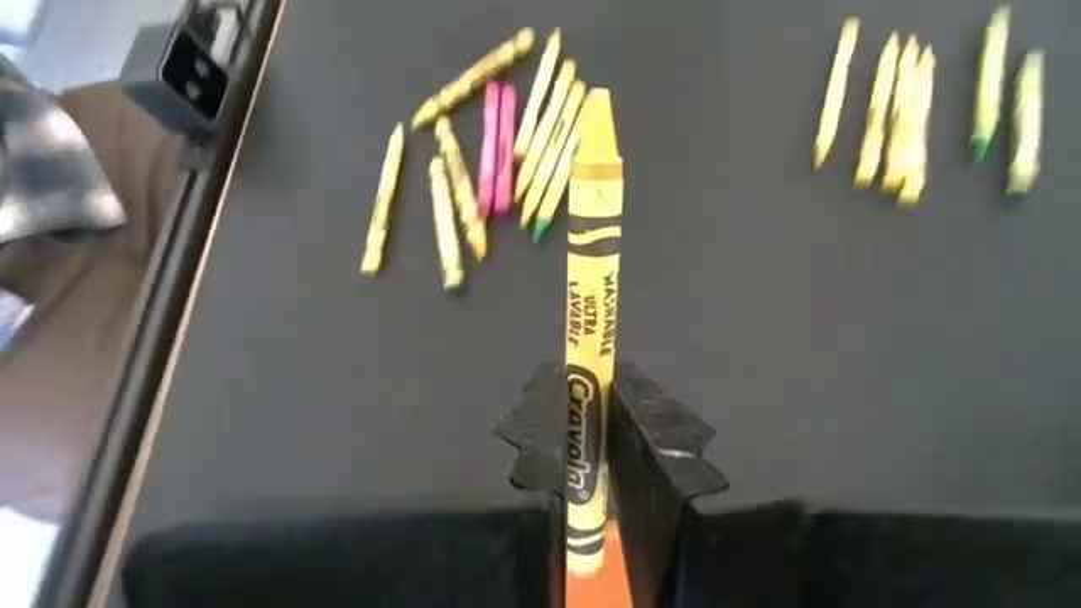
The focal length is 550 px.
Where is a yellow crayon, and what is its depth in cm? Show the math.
Location: (516, 48)
Endpoints: (413, 121), (532, 35)
Size in the image = sqrt((532 - 413)^2 + (121 - 35)^2) = 147 px
Actual size: about 9.3 cm
Depth = focal length * actual size / size in the image = 550 * 9.3 / 147 = 34.8 cm
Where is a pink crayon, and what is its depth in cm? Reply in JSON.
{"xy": [509, 100], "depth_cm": 32.8}
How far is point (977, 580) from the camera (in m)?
0.040
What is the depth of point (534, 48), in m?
0.346
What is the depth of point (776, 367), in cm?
25.9
